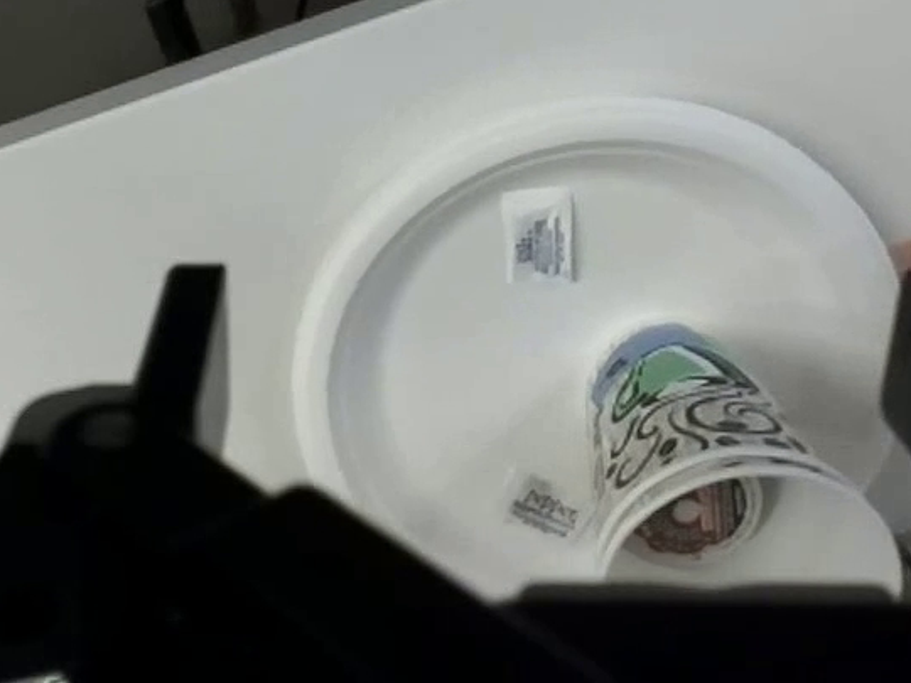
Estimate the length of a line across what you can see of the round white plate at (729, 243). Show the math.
Actual size ~ 22.6 cm
Edge pixels: (298, 434), (878, 236)
Apparent size = sqrt((878 - 298)**2 + (434 - 236)**2) = 613 px
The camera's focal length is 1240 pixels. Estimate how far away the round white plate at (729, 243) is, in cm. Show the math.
Depth = focal length * actual size / apparent size = 1240 * 22.6 / 613 = 45.7 cm
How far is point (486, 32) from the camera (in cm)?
44.4
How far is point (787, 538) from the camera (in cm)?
42.2
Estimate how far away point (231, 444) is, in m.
0.502
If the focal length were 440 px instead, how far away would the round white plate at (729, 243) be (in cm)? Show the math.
Depth = focal length * actual size / apparent size = 440 * 22.6 / 613 = 16.2 cm
